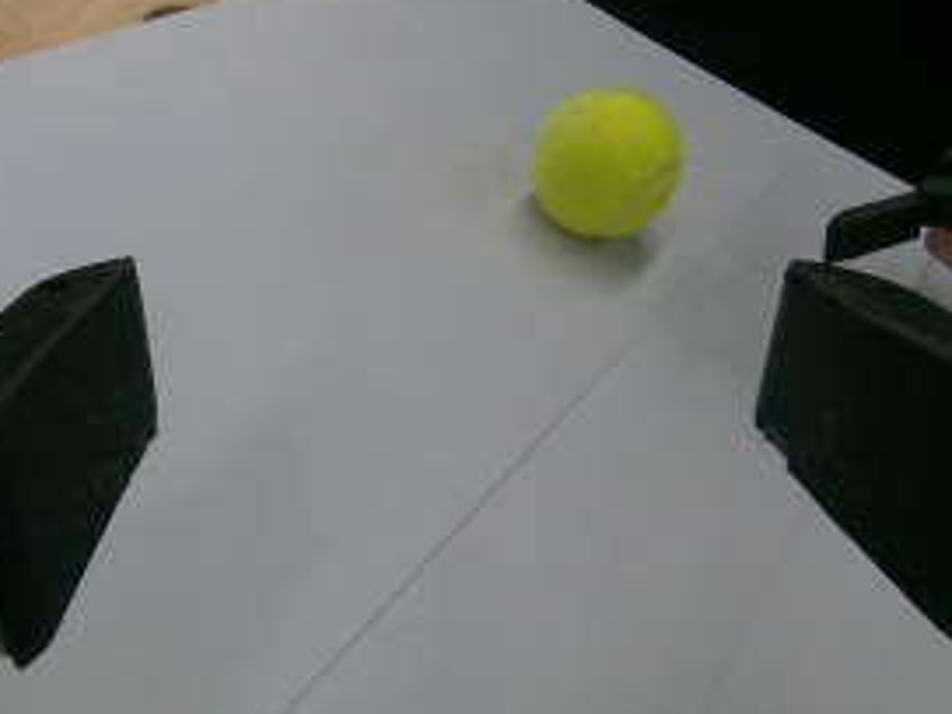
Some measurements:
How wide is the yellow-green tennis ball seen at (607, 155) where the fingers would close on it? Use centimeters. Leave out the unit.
6.3

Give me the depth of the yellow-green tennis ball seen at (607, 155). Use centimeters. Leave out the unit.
32.1

